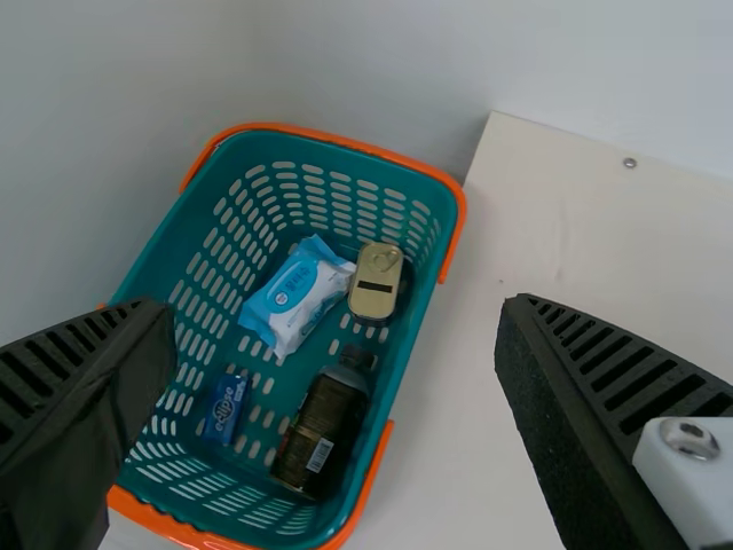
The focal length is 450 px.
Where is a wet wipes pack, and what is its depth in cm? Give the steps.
Position in the image: (296, 297)
Opposite edges: (260, 337), (335, 253)
Size in the image = √((335 - 260)² + (337 - 253)²) = 113 px
Actual size ≈ 14.1 cm
Depth = focal length × actual size / size in the image = 450 × 14.1 / 113 = 56.2 cm
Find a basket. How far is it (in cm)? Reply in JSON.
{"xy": [320, 138], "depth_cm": 47.9}
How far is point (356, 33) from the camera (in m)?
0.523
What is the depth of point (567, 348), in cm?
9.1
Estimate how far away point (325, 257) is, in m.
0.575
